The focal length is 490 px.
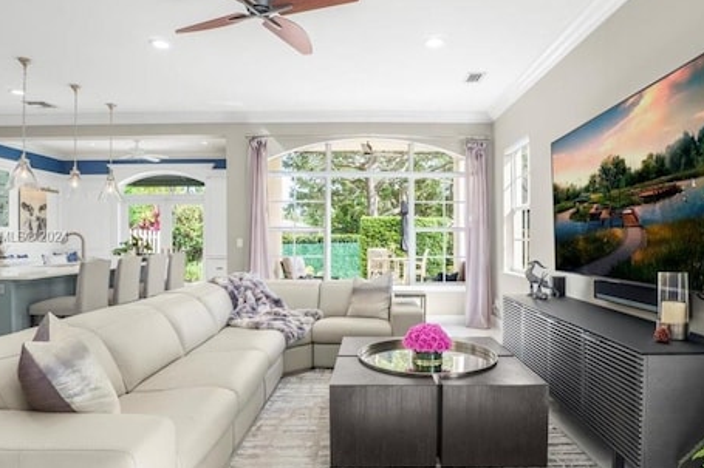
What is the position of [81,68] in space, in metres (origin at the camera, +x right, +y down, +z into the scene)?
(-2.56, -1.57, 4.74)

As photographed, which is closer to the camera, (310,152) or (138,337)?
(138,337)

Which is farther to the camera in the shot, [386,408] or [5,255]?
[5,255]

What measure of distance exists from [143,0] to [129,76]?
176 centimetres

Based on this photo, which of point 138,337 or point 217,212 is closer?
point 138,337

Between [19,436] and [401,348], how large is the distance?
225 centimetres

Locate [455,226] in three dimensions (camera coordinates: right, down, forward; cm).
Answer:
(147, -11, 686)

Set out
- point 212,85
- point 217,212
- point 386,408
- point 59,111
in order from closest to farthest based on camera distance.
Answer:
point 386,408
point 212,85
point 59,111
point 217,212

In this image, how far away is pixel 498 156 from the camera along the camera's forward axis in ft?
20.4

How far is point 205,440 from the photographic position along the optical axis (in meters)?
2.00

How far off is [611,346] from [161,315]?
101 inches

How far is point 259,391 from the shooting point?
123 inches

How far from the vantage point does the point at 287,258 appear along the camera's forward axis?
6.44m

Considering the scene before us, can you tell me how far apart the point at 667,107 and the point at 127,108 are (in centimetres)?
588

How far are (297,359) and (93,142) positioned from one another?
594 centimetres

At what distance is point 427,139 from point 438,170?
0.53 m

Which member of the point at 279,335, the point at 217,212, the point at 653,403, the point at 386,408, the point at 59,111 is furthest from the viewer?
the point at 217,212

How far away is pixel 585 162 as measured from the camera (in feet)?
10.8

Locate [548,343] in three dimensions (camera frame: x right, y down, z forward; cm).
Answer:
(129, 72, 316)

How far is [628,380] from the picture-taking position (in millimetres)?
2086

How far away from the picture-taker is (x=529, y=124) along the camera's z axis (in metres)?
4.97

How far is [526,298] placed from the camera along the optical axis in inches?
157

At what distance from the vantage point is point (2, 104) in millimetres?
6072
